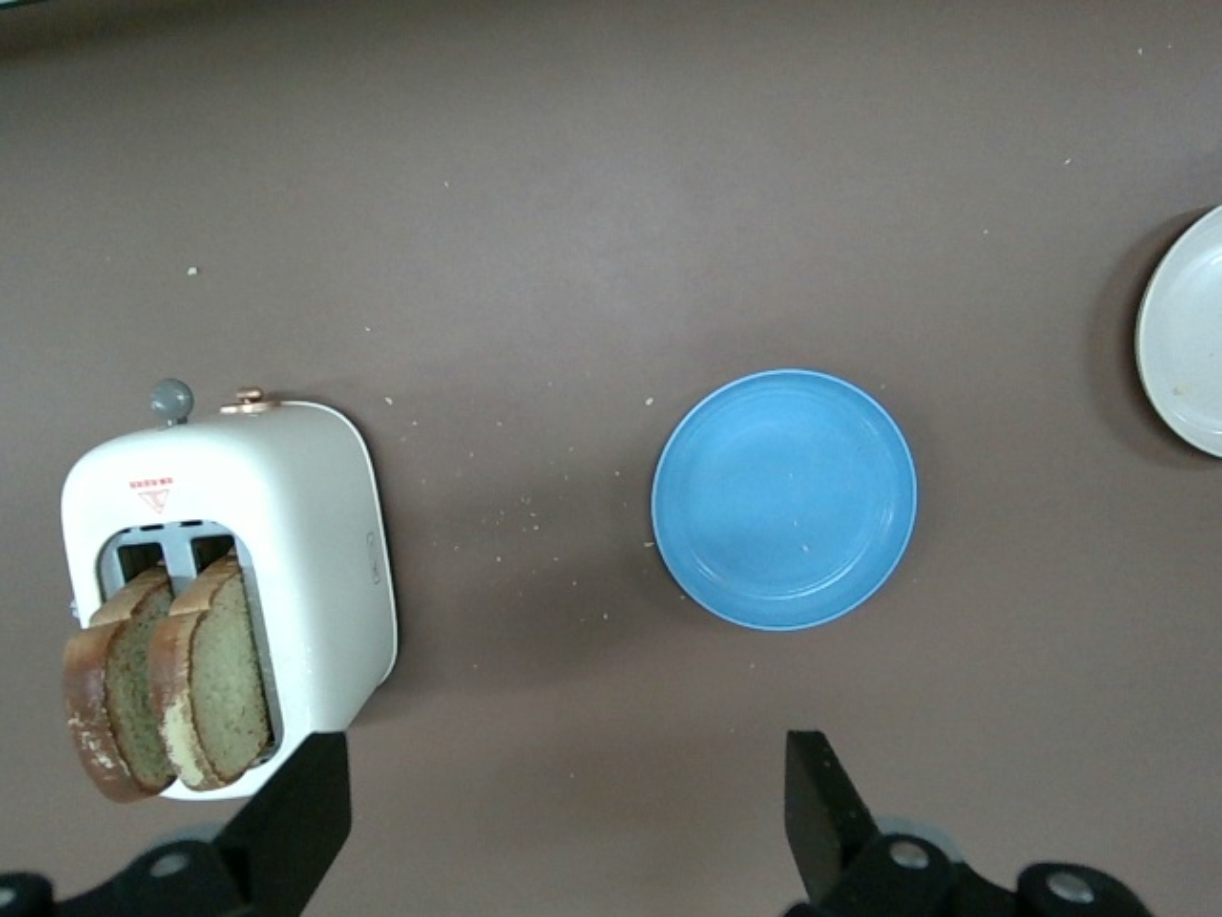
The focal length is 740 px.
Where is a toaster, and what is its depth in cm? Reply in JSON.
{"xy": [264, 478], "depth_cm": 40.9}
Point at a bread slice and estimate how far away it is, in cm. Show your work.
Pixel: (210, 702)
Edge pixels: (188, 590), (225, 783)
Apparent size = √((225 − 188)² + (783 − 590)²) = 197 px
Physical size ≈ 10.3 cm
Distance = focal length × physical size / apparent size = 740 × 10.3 / 197 = 38.7 cm
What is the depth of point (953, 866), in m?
0.10
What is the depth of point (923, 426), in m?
0.57
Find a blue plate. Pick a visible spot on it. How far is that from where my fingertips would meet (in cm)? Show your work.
Where the fingertips would meet: pixel (570, 746), depth ≈ 16.4 cm
Blue plate: pixel (787, 476), depth ≈ 56.5 cm
Forward = object depth − fingertip depth = 56.5 − 16.4 = 40.1 cm
Right of the fingertips ≈ 14.0 cm
Down from the fingertips ≈ -5.4 cm
Straight-line distance = √(forward² + right² + down²) = √(40.1² + 14.0² + (-5.4)²) = 42.8 cm
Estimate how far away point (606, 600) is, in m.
0.59
